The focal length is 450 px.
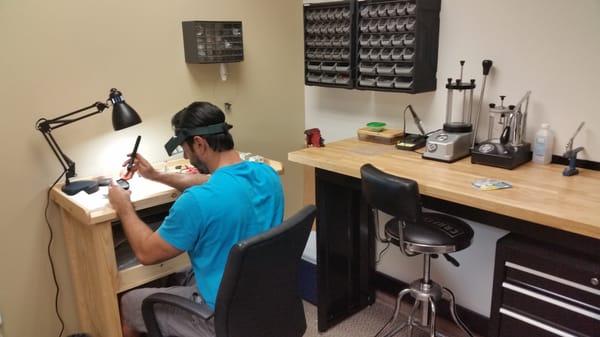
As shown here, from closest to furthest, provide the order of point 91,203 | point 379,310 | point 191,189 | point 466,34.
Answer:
point 191,189 < point 91,203 < point 466,34 < point 379,310

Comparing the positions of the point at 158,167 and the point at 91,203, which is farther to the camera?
the point at 158,167

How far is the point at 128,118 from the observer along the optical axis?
1931 mm

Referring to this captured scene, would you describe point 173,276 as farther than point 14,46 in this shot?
Yes

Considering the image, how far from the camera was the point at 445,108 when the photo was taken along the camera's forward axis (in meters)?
2.38

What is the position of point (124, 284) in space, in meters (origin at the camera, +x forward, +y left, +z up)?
(1.92, 0.74, -0.49)

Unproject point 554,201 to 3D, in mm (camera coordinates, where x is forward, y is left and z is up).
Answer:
(1549, -867, -112)

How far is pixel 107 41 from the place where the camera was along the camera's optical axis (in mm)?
2211

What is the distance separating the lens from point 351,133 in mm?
2869

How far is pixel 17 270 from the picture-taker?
83.4 inches

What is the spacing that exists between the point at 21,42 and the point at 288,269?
1.56 meters

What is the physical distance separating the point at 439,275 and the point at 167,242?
1.66 metres

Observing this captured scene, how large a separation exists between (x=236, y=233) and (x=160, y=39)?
139 centimetres

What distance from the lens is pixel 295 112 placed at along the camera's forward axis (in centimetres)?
313

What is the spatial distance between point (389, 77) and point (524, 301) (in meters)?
1.28

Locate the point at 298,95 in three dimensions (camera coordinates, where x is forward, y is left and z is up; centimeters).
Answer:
(312, 1, 50)

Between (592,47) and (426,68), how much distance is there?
71 cm

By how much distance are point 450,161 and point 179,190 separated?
1226mm

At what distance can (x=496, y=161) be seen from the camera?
1951 mm

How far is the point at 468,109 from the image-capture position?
2.27 meters

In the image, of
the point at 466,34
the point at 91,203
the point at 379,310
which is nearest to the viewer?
the point at 91,203

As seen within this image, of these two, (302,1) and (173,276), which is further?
(302,1)

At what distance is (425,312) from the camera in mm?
2145
